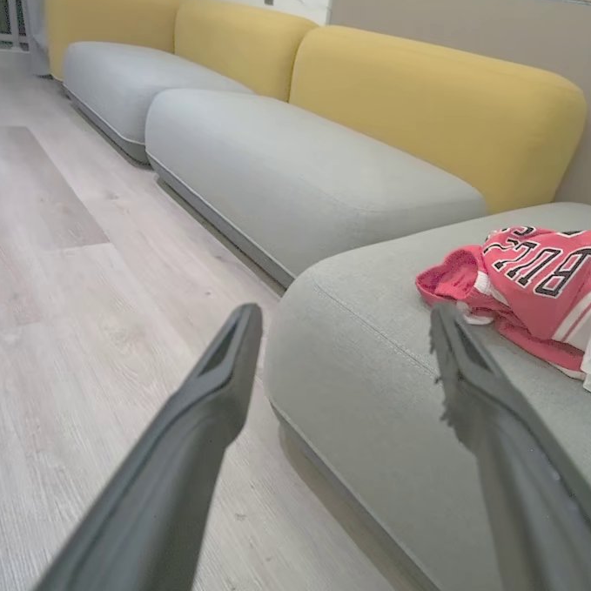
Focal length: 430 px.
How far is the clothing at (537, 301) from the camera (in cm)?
47.4
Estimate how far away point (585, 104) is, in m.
1.23
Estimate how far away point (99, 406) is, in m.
0.71
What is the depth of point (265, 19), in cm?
186.8
